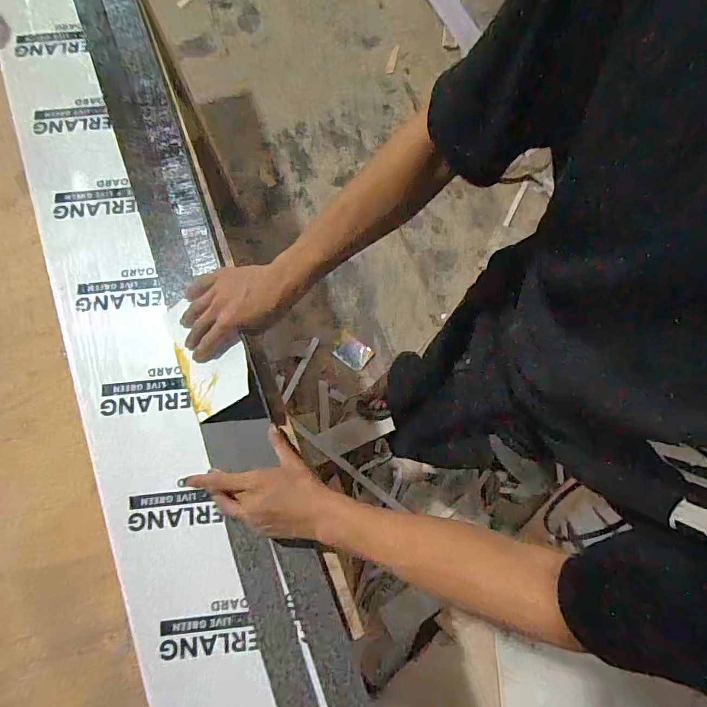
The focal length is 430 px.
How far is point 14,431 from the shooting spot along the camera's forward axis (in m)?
0.550

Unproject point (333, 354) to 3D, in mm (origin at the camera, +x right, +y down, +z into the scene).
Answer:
(-66, 3, 1380)

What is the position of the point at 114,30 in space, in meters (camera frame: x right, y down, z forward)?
(-0.369, -0.498, 0.657)

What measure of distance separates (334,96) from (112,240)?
5.464ft

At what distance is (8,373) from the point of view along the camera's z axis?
56.0cm

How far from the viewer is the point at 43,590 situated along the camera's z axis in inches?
20.19

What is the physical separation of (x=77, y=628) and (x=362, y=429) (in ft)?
2.891

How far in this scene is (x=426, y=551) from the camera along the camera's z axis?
0.375 meters

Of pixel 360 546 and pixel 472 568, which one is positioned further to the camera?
pixel 360 546

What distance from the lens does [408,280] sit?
1.457 metres

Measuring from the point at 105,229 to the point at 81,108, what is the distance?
20.0cm

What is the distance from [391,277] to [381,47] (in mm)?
1024

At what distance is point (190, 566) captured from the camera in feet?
1.647

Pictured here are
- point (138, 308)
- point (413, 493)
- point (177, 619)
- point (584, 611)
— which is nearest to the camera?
point (584, 611)

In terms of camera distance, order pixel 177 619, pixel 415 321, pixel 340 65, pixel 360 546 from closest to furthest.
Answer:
pixel 360 546, pixel 177 619, pixel 415 321, pixel 340 65

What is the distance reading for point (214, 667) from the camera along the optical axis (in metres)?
0.481

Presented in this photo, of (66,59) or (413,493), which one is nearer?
(66,59)

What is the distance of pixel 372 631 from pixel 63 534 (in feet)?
1.315

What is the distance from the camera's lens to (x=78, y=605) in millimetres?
513

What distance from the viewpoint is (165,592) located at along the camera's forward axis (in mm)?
497

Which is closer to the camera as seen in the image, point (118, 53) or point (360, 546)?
point (360, 546)

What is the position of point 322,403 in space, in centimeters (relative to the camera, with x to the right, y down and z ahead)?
(-9.7, 15.4, 132.6)

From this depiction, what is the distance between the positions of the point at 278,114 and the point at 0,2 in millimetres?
1238
